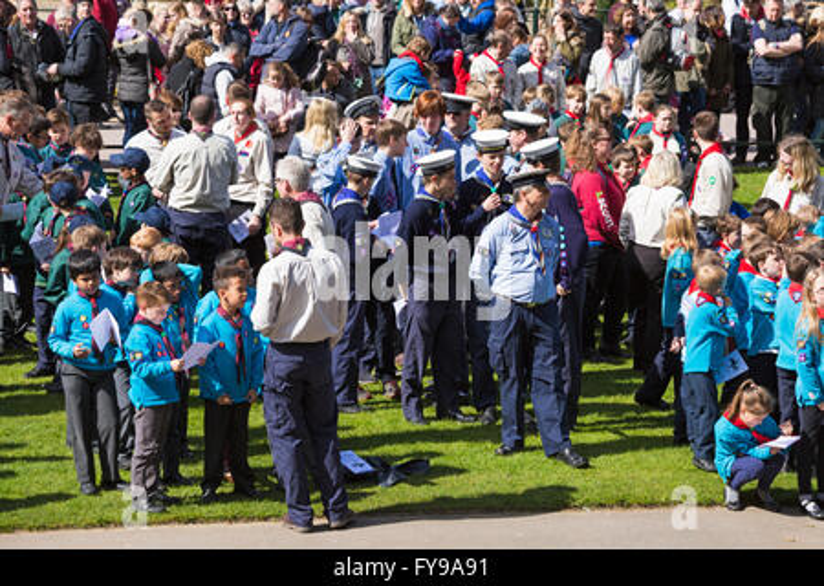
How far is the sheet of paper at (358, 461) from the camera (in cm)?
1898.4
